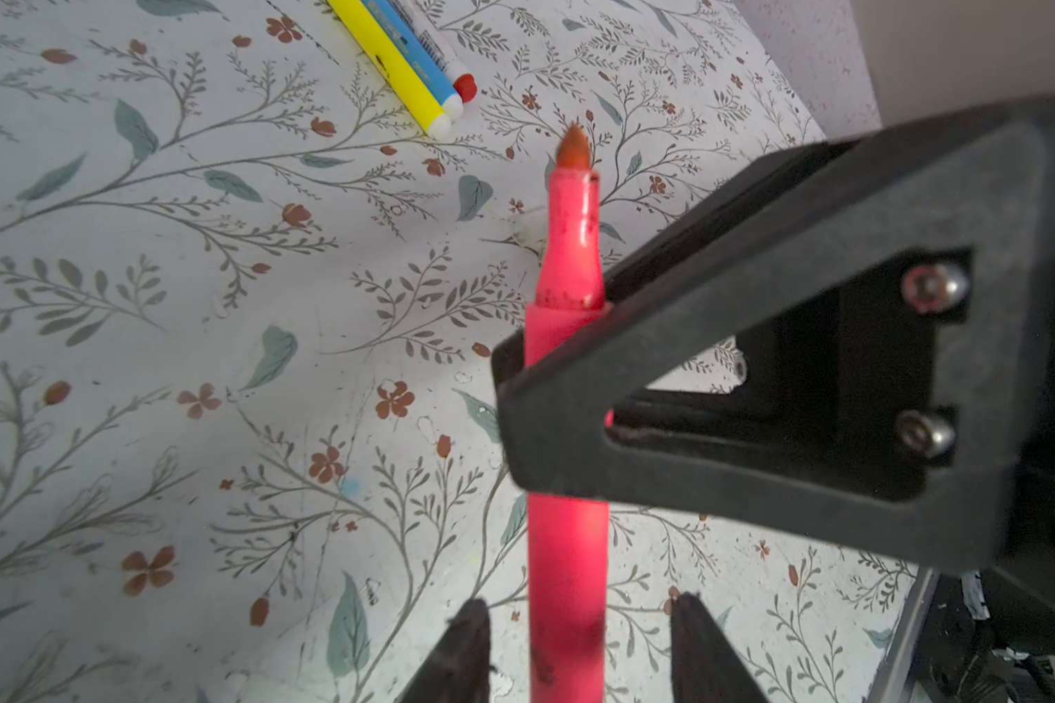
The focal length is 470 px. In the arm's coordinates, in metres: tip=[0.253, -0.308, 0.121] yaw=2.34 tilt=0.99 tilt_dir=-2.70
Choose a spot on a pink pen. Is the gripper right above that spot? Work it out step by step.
Pink pen: at (566, 579)
Going straight down, the gripper lands at: (583, 625)
Offset right in the picture: about -0.008 m
Offset up in the picture: about 0.008 m
Picture right, in the arm's axes = (cos(yaw), sin(yaw)) = (cos(2.34), sin(2.34)) = (-0.696, 0.718)
Picture up, in the arm's axes = (-sin(yaw), cos(yaw)) = (-0.718, -0.696)
Move = offset right * picture right + offset up * picture up = -0.008 * (-0.696, 0.718) + 0.008 * (-0.718, -0.696) = (0.000, -0.011) m
Goal = tip + move = (0.253, -0.308) + (0.000, -0.011) = (0.253, -0.319) m
Distance to move = sqrt(0.000^2 + (-0.011)^2) = 0.011 m
Lined up (within 0.02 m)? 0.011 < 0.02, so yes
